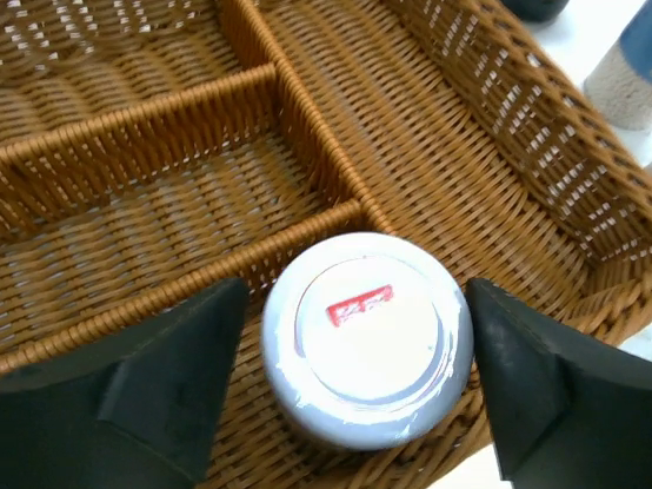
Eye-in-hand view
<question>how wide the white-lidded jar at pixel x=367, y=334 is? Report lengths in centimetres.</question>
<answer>5.9 cm.</answer>
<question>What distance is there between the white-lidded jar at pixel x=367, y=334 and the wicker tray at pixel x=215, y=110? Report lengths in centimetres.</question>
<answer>14.9 cm.</answer>
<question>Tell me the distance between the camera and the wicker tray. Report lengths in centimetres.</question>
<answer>22.3 cm.</answer>
